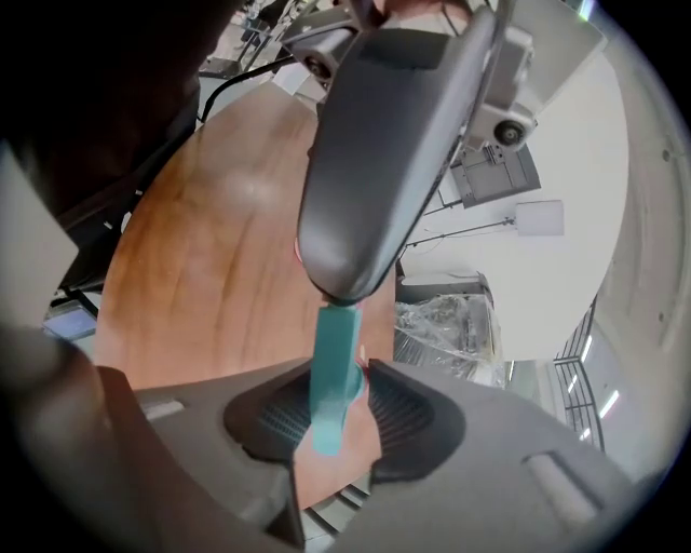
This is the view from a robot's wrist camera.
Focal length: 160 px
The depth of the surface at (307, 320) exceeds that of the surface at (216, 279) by 3.5 inches.
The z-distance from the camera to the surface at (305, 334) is 10.3 inches.
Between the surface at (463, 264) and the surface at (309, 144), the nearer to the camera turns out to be the surface at (309, 144).
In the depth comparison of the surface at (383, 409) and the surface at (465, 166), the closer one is the surface at (383, 409).
